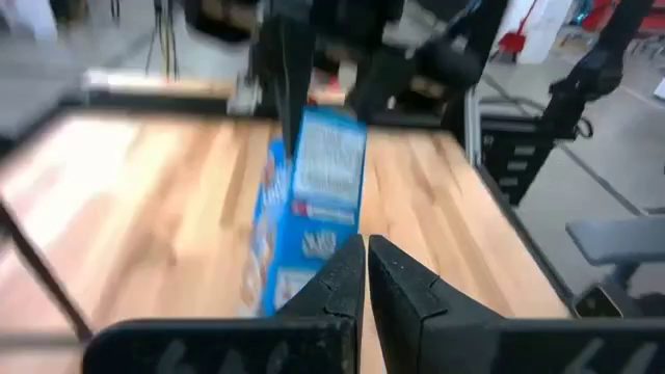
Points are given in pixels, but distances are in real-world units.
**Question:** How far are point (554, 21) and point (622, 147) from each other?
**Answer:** 179.2 centimeters.

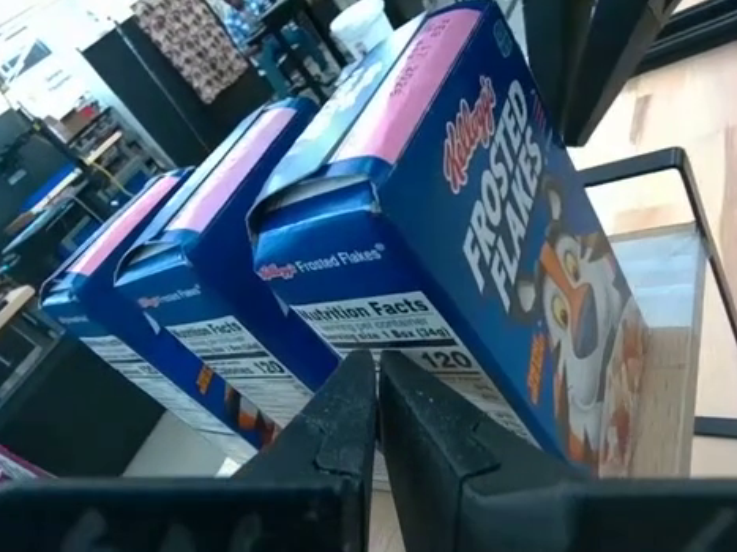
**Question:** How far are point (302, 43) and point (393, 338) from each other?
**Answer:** 461.0 centimeters.

